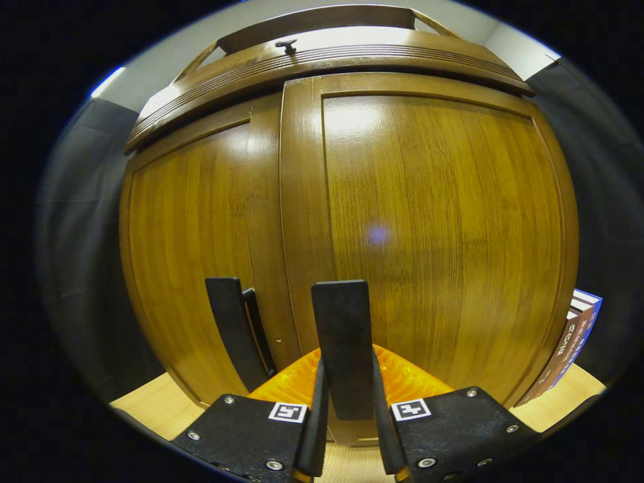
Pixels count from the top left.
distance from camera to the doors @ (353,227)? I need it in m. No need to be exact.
0.15 metres
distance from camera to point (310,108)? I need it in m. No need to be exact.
0.14 metres
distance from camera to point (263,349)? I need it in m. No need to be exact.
0.16 metres
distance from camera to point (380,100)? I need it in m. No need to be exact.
0.14 metres
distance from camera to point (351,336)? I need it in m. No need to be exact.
0.11 metres
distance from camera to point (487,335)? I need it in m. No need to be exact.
0.13 metres
